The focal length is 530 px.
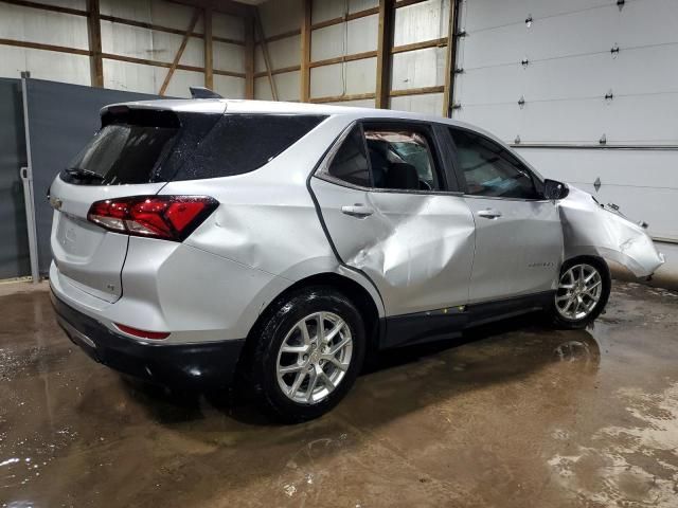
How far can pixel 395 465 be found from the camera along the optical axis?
2.45m

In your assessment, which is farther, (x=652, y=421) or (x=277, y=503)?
(x=652, y=421)

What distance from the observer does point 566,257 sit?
13.6 ft

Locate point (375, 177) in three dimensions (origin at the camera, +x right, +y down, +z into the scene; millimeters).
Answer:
(204, -429, 2951)

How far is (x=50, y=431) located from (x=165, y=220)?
1.36 meters

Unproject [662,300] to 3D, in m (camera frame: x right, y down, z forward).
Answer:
(3.61, 0.51, 5.90)

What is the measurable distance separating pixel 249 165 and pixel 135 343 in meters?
0.94

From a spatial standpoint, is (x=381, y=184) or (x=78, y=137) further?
(x=78, y=137)

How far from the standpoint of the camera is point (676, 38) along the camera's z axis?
629 cm

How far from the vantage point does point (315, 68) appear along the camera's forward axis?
1352 centimetres

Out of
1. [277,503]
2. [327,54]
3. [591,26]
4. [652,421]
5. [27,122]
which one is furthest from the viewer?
[327,54]

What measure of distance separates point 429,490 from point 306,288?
1074 millimetres

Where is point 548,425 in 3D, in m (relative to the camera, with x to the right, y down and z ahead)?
(1.13, 0.93, 2.86)

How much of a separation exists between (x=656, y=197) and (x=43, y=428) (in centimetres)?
689

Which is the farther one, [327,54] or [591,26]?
[327,54]

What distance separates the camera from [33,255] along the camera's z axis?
546cm

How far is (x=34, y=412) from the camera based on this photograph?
9.39 feet

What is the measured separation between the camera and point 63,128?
5.53 meters

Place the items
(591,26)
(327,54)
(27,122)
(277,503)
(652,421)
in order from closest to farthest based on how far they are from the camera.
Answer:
(277,503) < (652,421) < (27,122) < (591,26) < (327,54)

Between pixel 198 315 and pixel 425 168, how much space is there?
1712 millimetres

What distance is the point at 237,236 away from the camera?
2330 millimetres

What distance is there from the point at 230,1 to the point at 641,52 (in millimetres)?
11911

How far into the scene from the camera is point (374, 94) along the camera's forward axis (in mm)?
11703
